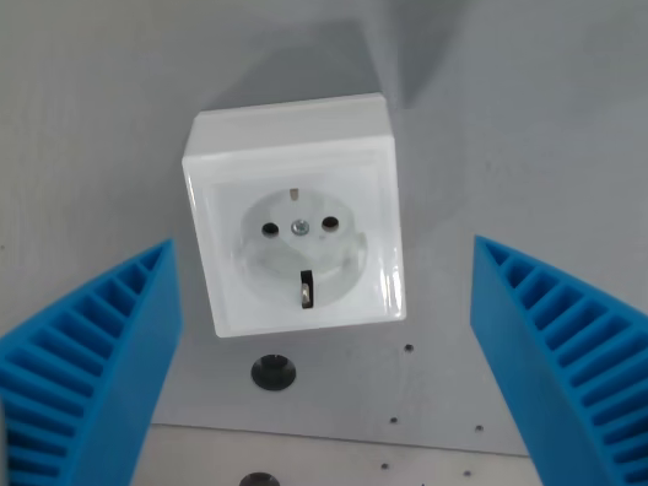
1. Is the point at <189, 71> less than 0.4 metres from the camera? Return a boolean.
True
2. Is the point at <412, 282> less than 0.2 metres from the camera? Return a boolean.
False
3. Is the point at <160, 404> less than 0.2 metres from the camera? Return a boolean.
False
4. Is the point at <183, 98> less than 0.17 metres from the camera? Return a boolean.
False
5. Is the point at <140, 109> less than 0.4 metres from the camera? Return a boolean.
True
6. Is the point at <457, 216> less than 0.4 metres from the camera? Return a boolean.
True
